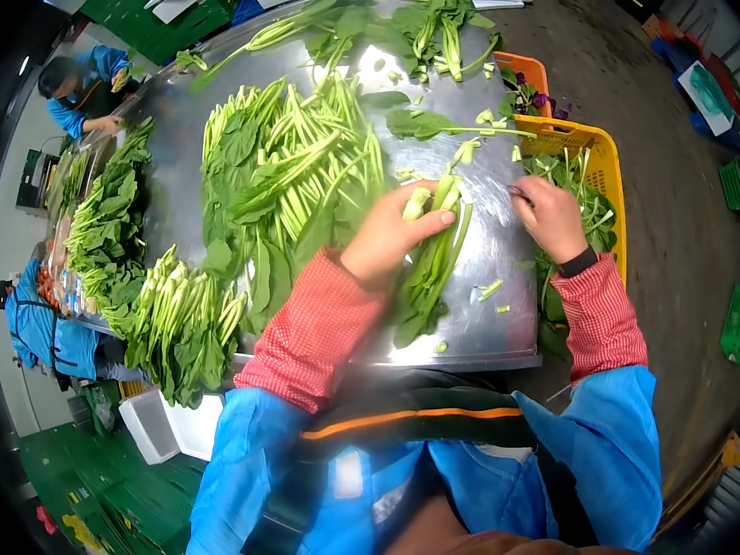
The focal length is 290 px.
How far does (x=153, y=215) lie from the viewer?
28.69 inches

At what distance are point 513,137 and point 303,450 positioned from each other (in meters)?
0.640

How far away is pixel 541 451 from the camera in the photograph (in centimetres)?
18.1

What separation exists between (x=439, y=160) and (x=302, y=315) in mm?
422

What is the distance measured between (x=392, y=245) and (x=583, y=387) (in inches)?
10.91

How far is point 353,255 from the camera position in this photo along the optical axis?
0.938ft

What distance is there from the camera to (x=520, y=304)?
484 mm

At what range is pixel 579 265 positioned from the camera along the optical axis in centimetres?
28.9

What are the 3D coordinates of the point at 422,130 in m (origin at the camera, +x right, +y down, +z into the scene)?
(0.105, -0.298, 0.517)

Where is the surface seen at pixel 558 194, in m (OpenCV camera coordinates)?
(0.218, -0.096, 0.267)

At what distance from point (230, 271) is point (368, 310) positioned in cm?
42.7

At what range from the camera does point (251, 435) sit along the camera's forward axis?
229mm

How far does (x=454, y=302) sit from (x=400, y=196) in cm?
30.0

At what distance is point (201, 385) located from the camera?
55.7 centimetres

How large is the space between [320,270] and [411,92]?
0.491 m

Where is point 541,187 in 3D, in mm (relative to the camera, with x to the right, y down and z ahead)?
(203, -108, 281)

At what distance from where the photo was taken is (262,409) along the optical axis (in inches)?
10.55

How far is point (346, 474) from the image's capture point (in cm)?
18.6
